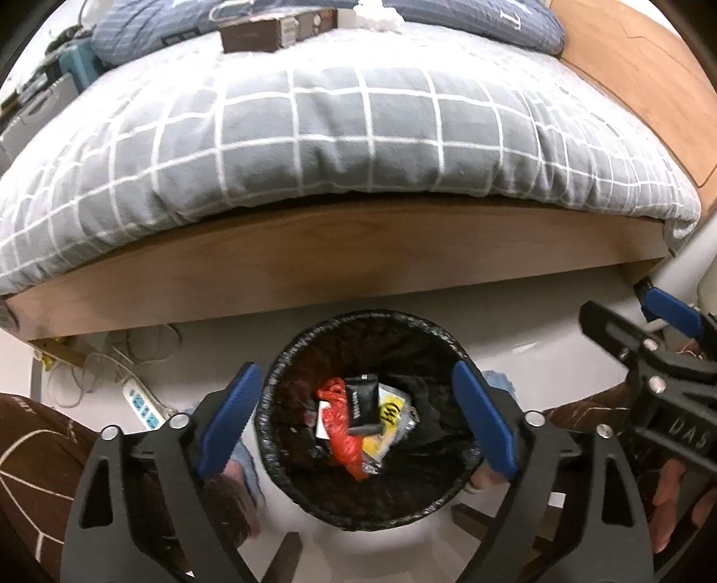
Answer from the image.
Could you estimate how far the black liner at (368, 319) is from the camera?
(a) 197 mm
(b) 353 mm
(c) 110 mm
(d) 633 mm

b

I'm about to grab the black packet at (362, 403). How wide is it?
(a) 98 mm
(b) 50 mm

b

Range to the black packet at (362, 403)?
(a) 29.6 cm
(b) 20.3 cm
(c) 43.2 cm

c

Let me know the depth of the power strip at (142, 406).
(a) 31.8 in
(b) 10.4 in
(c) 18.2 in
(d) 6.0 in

c

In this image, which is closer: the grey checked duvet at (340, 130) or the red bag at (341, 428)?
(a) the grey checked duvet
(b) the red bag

a

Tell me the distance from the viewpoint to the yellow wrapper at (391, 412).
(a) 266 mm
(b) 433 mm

b

